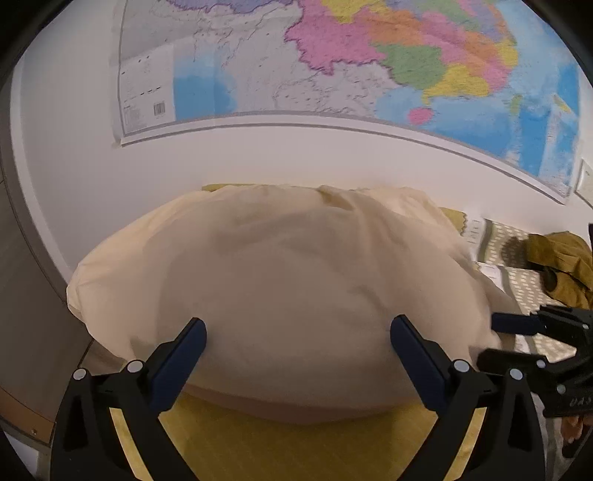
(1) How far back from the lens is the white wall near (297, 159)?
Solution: The white wall near (297, 159) is at a depth of 304 millimetres.
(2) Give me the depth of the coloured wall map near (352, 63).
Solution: The distance from the camera to the coloured wall map near (352, 63) comes out to 205 millimetres.
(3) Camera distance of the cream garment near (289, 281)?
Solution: The distance between the lens and the cream garment near (289, 281) is 135 millimetres.
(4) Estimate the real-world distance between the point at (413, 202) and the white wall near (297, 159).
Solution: The distance of the point at (413, 202) from the white wall near (297, 159) is about 168 millimetres.
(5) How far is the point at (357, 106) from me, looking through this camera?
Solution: Seen from the camera, the point at (357, 106) lies at a depth of 242 millimetres.
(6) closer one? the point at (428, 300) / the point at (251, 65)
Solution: Between the point at (251, 65) and the point at (428, 300), the nearer to the camera turns out to be the point at (428, 300).
